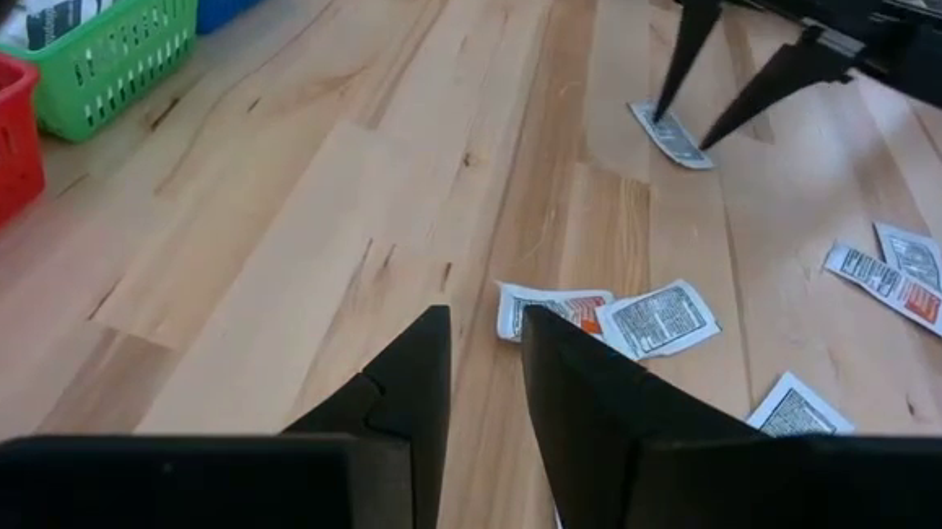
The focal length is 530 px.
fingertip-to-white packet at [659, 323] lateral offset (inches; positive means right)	+3.4
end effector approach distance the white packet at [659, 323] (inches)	4.4
